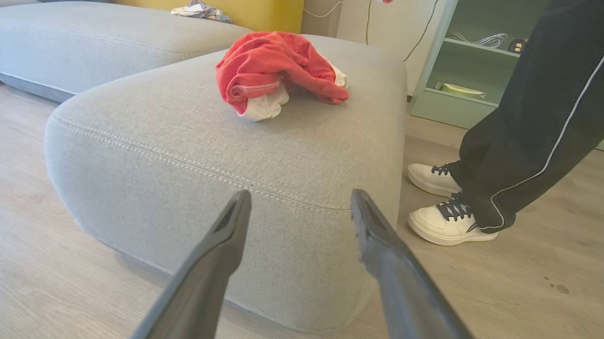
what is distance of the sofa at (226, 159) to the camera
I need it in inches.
12.1 in.
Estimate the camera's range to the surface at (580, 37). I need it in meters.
0.398 m.
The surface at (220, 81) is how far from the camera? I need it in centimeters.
30.6 cm.
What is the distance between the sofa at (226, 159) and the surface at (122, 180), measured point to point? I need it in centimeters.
15.1 cm.
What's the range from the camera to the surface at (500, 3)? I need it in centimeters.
111.3 cm.
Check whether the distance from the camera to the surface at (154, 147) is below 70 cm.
Yes.
